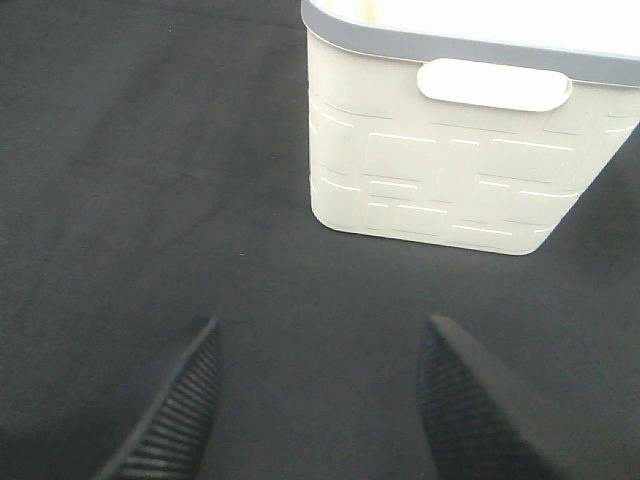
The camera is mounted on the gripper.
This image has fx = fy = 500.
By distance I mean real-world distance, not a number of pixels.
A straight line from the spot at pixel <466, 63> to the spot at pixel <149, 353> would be 296 mm long.
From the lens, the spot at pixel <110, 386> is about 355 mm away.
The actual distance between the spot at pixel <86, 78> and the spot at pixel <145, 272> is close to 297 mm.
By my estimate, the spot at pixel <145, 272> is 419 mm from the camera.
